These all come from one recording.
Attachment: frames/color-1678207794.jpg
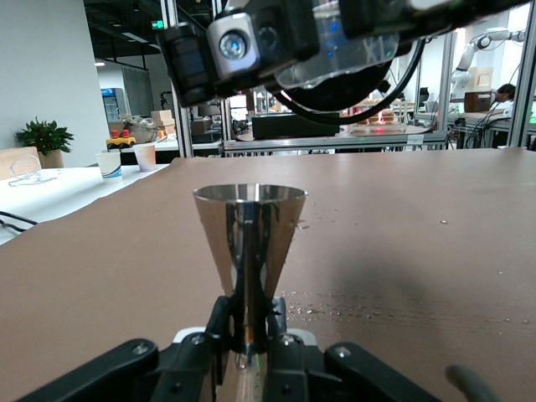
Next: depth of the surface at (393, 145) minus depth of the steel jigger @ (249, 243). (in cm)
The gap is 163.0 centimetres.
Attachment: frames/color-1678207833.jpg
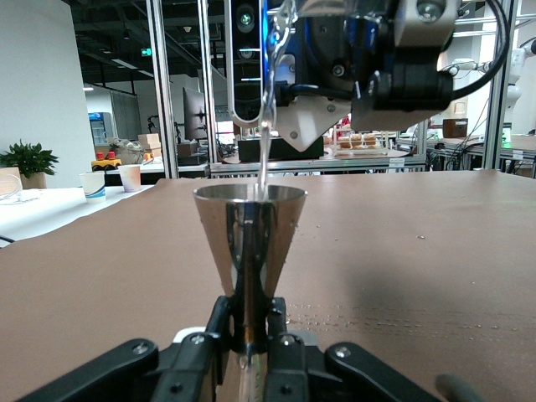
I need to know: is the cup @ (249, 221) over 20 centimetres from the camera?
nope
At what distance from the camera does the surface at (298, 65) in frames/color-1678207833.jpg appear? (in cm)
The depth is 24.5 centimetres.
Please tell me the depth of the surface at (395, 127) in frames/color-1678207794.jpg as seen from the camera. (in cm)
It's about 192.4 centimetres away.
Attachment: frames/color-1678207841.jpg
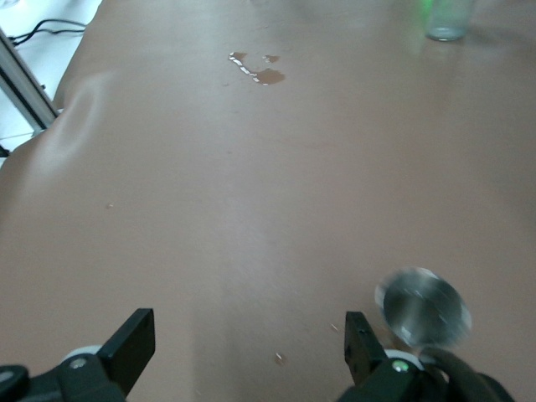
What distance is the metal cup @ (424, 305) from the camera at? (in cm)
Approximately 21.9 centimetres.
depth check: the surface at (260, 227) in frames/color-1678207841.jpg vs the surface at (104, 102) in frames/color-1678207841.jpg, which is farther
It's the surface at (104, 102) in frames/color-1678207841.jpg.
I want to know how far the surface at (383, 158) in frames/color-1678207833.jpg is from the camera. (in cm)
180.1 centimetres, roughly.
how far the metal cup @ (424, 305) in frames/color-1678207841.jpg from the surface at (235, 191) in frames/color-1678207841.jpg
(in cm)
roughly 26.9 centimetres
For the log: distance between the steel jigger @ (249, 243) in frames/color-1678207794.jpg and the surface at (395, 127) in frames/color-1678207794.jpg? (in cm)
201.2 centimetres or so.
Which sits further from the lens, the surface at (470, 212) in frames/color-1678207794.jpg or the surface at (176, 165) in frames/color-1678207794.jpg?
It's the surface at (176, 165) in frames/color-1678207794.jpg.
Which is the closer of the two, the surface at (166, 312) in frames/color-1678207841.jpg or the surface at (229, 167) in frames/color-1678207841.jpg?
The nearer one is the surface at (166, 312) in frames/color-1678207841.jpg.
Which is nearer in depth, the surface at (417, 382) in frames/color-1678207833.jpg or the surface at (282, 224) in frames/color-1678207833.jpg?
It's the surface at (282, 224) in frames/color-1678207833.jpg.
